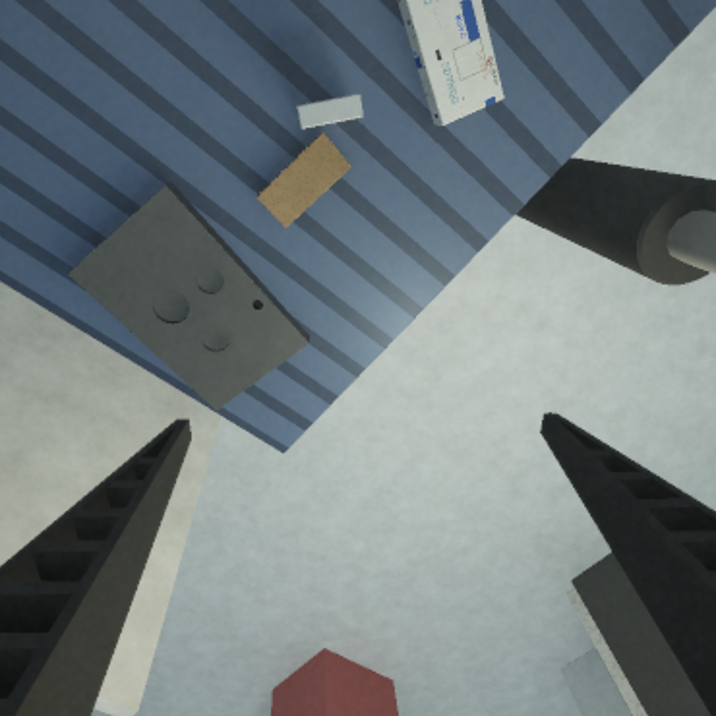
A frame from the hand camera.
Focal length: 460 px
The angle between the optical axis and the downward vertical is 29 degrees.
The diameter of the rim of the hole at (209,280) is 2.3 cm.
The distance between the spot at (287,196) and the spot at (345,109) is 9.7 cm.
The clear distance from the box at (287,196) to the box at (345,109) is 0.6 cm.
